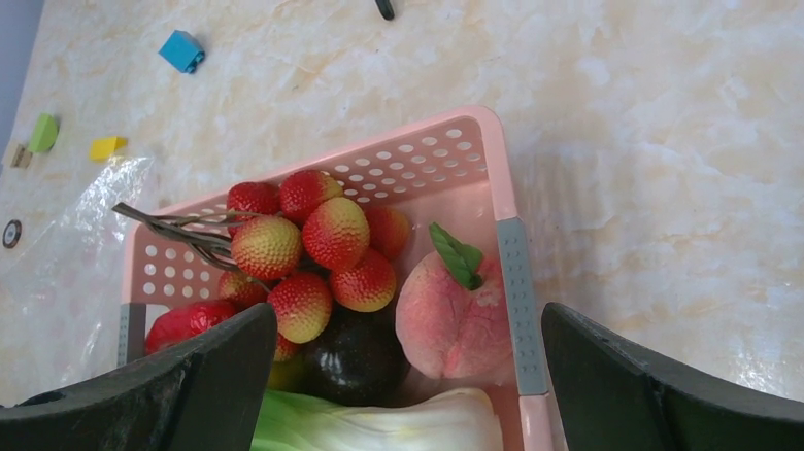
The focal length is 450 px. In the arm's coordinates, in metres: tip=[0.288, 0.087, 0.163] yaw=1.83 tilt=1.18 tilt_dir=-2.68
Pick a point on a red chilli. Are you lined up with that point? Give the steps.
Red chilli: at (190, 324)
Where the gripper would land if lowered straight down: (487, 331)
Error right in the image ~ -0.175 m
Error up in the image ~ 0.007 m
Image right, in the arm's axes = (cos(yaw), sin(yaw)) = (cos(1.83), sin(1.83)) = (-0.256, 0.967)
Image up, in the arm's axes = (-sin(yaw), cos(yaw)) = (-0.967, -0.256)
Move = error right * image right + error up * image up = -0.175 * (-0.256, 0.967) + 0.007 * (-0.967, -0.256) = (0.038, -0.171) m
Goal = tip + move = (0.288, 0.087) + (0.038, -0.171) = (0.326, -0.084) m
Length of the move = sqrt(0.038**2 + (-0.171)**2) = 0.175 m
Lined up (within 0.02 m)? 0.175 >= 0.02, so no
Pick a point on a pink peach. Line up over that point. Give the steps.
Pink peach: at (454, 315)
Where the gripper would land if lowered straight down: (487, 331)
Error right in the image ~ -0.013 m
Error up in the image ~ 0.008 m
Image right, in the arm's axes = (cos(yaw), sin(yaw)) = (cos(1.83), sin(1.83)) = (-0.256, 0.967)
Image up, in the arm's axes = (-sin(yaw), cos(yaw)) = (-0.967, -0.256)
Move = error right * image right + error up * image up = -0.013 * (-0.256, 0.967) + 0.008 * (-0.967, -0.256) = (-0.004, -0.015) m
Goal = tip + move = (0.288, 0.087) + (-0.004, -0.015) = (0.284, 0.072) m
Length of the move = sqrt((-0.004)**2 + (-0.015)**2) = 0.016 m
Lined up already (within 0.02 m)? 0.016 < 0.02, so yes
